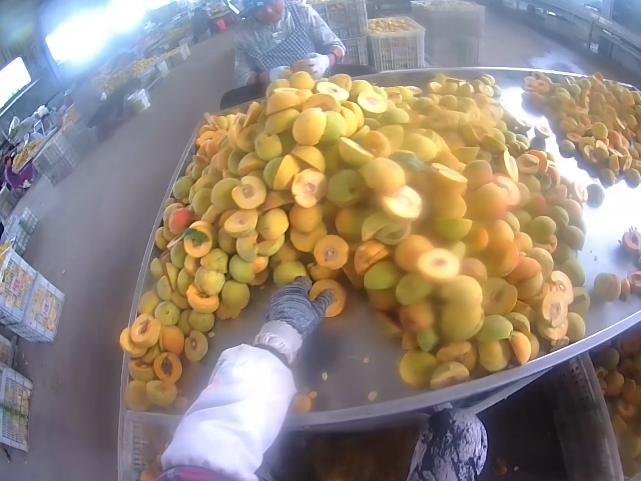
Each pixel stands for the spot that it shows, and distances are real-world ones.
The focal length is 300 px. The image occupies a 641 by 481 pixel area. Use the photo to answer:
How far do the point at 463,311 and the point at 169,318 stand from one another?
21.49 inches

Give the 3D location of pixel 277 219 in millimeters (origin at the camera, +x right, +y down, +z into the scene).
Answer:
(-76, -36, 523)

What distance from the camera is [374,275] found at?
48.0 centimetres

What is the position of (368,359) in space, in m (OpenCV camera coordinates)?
(0.076, 0.198, 0.471)

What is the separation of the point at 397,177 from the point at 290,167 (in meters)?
0.174

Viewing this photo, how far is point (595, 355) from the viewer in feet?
1.570

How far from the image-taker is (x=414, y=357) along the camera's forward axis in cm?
43.5

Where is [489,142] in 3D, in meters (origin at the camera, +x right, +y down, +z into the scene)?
(0.371, -0.227, 0.575)

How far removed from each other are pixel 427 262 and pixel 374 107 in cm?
31.8

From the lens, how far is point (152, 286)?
25.13 inches

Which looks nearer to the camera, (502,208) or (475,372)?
(475,372)

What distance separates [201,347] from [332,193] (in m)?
0.401

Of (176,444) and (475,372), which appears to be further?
(475,372)

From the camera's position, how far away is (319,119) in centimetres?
45.9

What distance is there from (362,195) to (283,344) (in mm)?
263

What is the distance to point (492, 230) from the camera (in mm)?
444

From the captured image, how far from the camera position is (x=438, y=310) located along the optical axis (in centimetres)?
43.0

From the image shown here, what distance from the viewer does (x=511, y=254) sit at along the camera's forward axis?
0.398m

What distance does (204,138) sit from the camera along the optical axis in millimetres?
892

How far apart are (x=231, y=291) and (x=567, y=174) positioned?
3.077 feet
